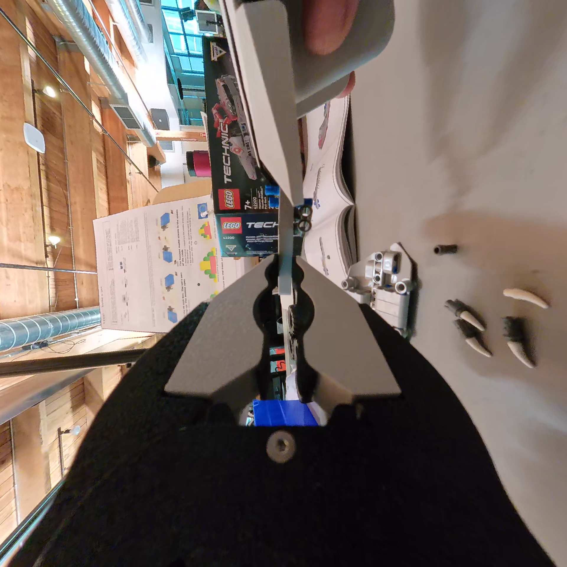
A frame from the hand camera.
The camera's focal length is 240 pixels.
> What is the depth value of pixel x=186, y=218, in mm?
498
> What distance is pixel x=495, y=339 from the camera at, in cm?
10.6
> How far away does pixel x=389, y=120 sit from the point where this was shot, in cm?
16.5
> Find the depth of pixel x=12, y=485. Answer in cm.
265.7
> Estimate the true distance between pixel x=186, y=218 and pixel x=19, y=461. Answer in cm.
413.9
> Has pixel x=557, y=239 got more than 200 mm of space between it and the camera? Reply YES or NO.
NO.
